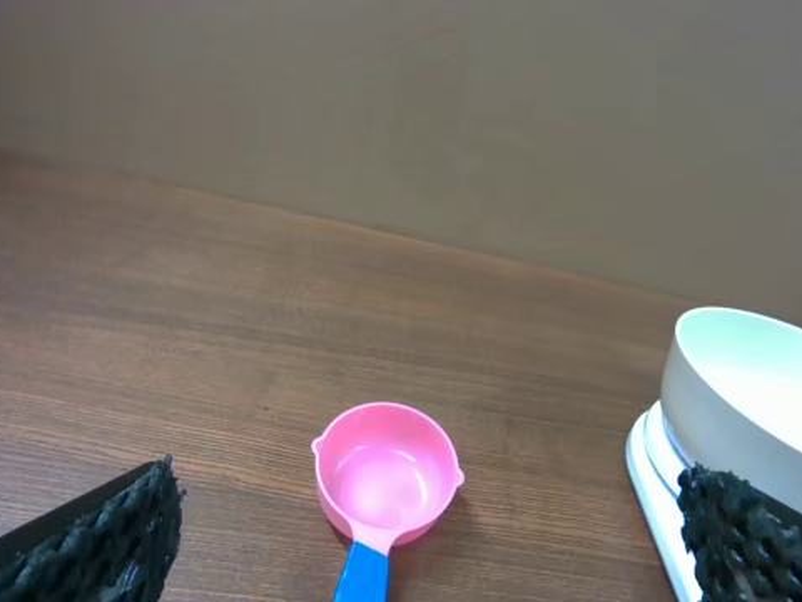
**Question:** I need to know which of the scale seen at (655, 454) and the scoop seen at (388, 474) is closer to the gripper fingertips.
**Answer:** the scoop

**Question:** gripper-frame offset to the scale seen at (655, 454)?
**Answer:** right: 5.3in / down: 6.4in / forward: 7.6in

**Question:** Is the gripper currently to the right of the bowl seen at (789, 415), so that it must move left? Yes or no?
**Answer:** no

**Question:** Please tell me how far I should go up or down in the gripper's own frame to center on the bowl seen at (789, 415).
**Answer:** down: 6.5in

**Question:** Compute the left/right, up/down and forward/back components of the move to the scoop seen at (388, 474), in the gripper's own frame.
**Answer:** left: 1.2in / down: 5.9in / forward: 6.4in

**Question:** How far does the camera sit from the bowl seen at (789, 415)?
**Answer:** 14.8in

